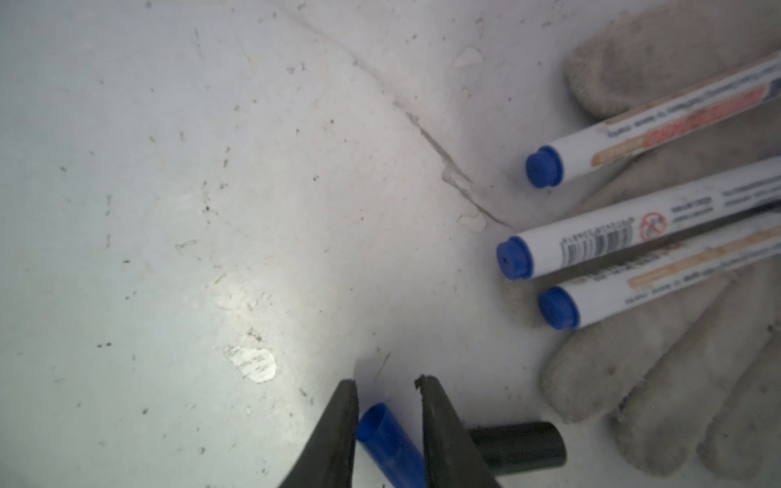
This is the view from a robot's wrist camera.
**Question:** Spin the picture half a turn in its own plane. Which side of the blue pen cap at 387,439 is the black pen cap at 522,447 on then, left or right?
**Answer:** left

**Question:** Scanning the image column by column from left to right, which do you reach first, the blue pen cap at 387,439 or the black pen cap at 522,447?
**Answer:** the blue pen cap

